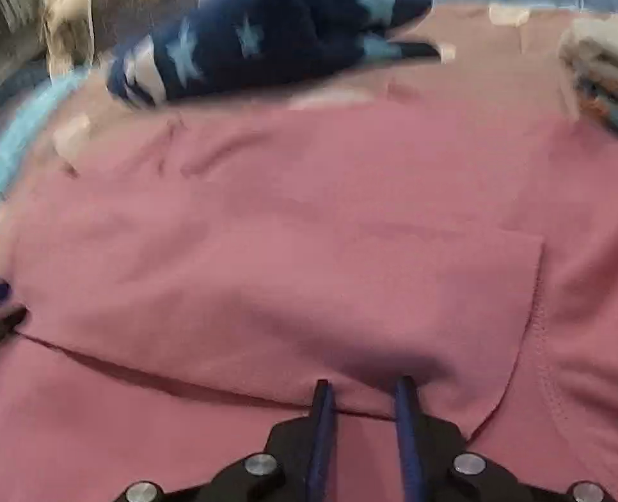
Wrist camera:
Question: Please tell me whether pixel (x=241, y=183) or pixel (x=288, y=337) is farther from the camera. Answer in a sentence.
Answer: Of pixel (x=241, y=183) and pixel (x=288, y=337), the one with the larger depth is pixel (x=241, y=183).

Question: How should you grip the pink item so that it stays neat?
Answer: Pinch the folded edge gently and lift slowly.

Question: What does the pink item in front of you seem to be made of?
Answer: Soft knit fabric

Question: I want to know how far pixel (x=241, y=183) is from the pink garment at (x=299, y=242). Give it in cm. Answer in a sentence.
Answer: Measured point to point, pixel (x=241, y=183) and the pink garment at (x=299, y=242) are 6 centimetres apart.

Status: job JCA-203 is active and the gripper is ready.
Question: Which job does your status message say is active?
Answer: The active job is JCA-203.

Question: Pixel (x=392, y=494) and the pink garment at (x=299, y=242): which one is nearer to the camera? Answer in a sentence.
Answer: Of pixel (x=392, y=494) and the pink garment at (x=299, y=242), the one in front from the camera's view is pixel (x=392, y=494).

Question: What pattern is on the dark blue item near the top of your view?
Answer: It has light blue stars on it.

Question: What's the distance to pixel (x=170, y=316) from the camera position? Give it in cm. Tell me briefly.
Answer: The scene depth at pixel (x=170, y=316) is 15 centimetres.

